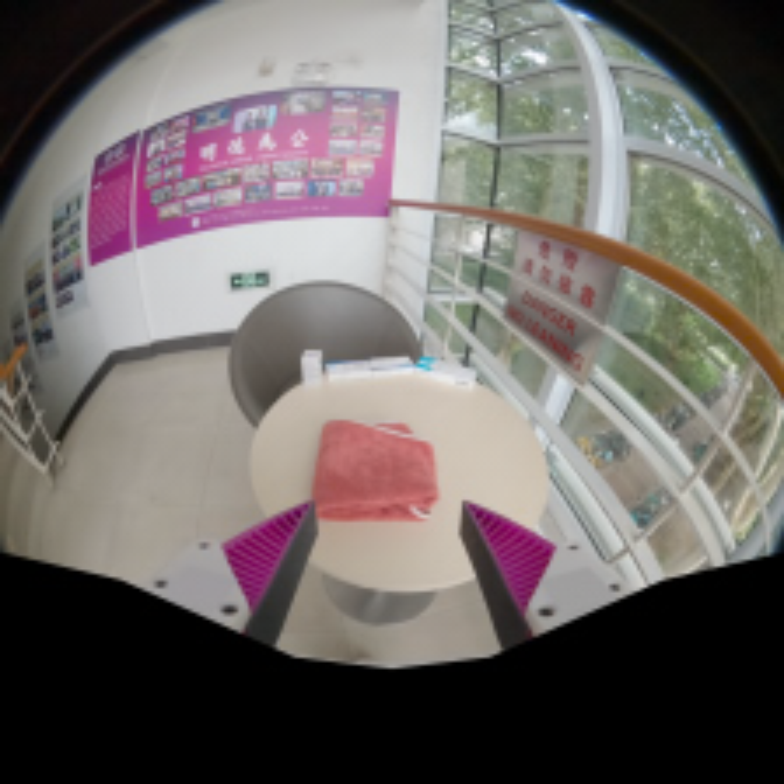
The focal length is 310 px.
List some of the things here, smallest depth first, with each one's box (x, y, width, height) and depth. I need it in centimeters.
- red towel: [312, 420, 126, 102]; 47.3 cm
- small white box: [301, 350, 21, 35]; 68.9 cm
- long white box: [371, 357, 42, 21]; 78.1 cm
- gray chair: [231, 284, 189, 143]; 131.4 cm
- green exit sign: [231, 273, 39, 17]; 214.5 cm

